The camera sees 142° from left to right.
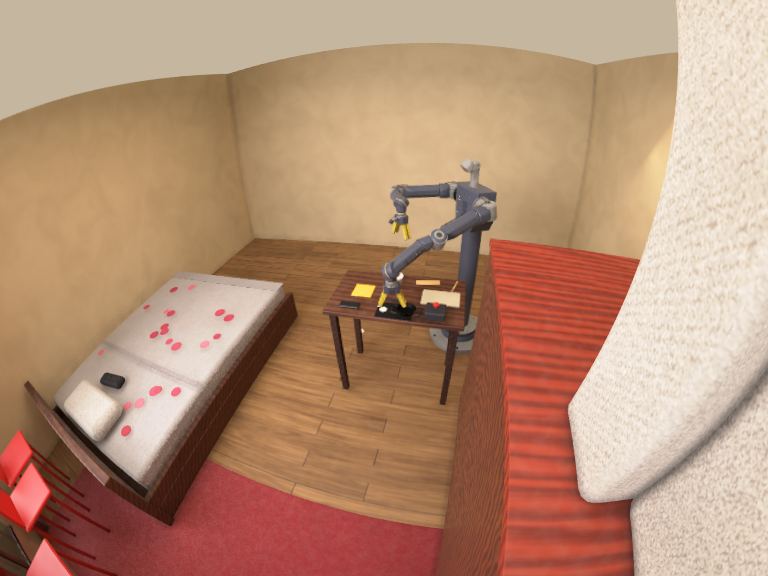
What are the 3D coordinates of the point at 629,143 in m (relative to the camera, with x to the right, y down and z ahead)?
(2.243, -1.320, 1.983)

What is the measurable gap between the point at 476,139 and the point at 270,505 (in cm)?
398.5

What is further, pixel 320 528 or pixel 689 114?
pixel 320 528

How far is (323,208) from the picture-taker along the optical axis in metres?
4.233

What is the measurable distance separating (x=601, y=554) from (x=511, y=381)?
51.7cm

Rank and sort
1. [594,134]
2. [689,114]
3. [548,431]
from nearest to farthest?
[689,114]
[548,431]
[594,134]

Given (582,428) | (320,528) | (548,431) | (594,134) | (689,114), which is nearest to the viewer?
(689,114)

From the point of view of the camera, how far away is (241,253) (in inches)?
171.63

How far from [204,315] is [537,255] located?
260.6 centimetres

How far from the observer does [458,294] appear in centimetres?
192.3

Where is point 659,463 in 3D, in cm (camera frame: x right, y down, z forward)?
(49.0, 31.2, 33.0)

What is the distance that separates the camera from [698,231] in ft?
0.868

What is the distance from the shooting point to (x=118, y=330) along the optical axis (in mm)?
2239

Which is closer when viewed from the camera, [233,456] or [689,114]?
[689,114]

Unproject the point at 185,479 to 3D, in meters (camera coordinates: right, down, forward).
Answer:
(-1.320, 1.273, 1.484)

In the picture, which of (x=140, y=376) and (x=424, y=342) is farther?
(x=424, y=342)

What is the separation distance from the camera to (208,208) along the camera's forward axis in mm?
3626

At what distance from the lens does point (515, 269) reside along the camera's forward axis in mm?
1246

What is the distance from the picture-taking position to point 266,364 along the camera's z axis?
2.528m

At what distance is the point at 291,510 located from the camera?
1.484 meters

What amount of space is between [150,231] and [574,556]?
3.978 metres

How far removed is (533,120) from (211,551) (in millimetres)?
4818

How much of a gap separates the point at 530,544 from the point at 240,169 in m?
5.027
